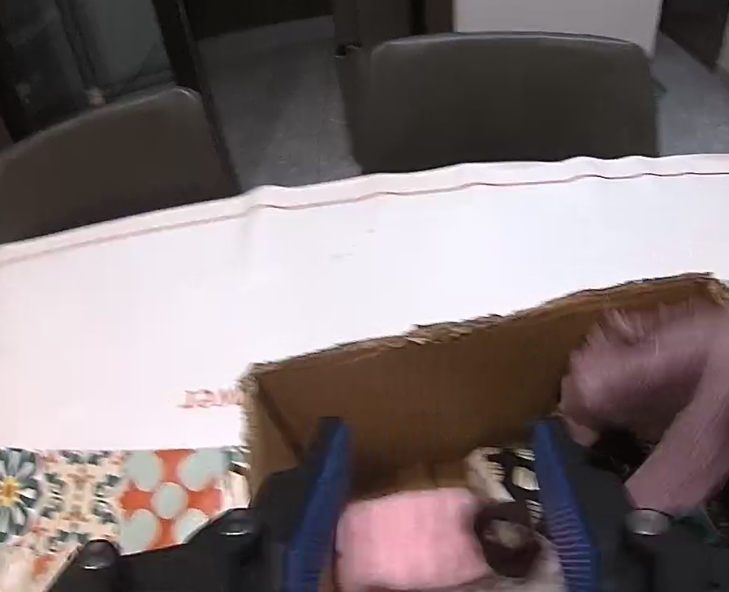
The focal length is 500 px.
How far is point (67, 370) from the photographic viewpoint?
426 millimetres

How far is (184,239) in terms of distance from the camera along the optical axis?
1.709ft

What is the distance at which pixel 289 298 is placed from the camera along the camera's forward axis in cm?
44.2

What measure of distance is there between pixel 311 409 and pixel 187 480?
0.567 ft

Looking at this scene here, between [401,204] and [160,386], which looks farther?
[401,204]

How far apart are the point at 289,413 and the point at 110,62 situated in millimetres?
1526

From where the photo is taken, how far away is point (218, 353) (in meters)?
0.41

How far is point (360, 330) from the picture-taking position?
40.9 centimetres

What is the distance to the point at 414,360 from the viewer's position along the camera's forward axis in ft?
0.72

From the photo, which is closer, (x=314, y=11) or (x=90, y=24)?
(x=90, y=24)

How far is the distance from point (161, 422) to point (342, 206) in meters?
0.28

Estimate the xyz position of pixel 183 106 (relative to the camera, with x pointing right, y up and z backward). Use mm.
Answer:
(-217, 217, -529)

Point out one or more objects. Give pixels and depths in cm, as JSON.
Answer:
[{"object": "cardboard box", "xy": [415, 391], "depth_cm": 23.9}, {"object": "pink folded cloth", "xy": [403, 542], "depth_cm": 23.0}]

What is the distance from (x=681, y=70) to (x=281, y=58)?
2305mm

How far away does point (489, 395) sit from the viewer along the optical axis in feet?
0.83

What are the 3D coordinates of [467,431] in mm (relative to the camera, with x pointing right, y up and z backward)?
(59, -79, -280)

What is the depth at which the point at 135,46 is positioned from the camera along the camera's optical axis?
1.27 metres

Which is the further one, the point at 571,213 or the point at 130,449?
the point at 571,213
